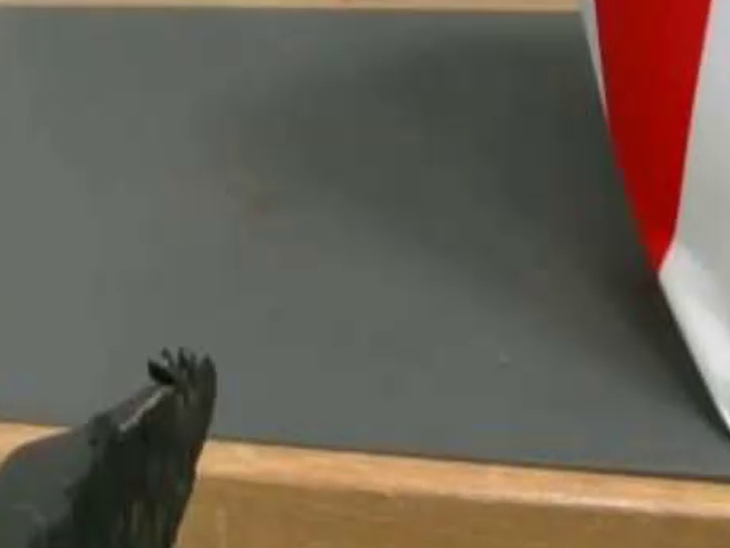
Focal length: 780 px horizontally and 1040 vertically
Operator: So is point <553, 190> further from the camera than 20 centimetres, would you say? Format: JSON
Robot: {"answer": true}
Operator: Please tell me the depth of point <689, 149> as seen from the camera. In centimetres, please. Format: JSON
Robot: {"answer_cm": 20.2}
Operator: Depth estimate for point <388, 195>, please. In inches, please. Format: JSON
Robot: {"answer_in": 14.2}
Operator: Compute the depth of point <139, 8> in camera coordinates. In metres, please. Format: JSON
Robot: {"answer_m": 0.636}
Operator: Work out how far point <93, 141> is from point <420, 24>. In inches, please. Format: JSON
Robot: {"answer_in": 9.2}
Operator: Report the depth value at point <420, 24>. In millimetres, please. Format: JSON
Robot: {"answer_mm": 563}
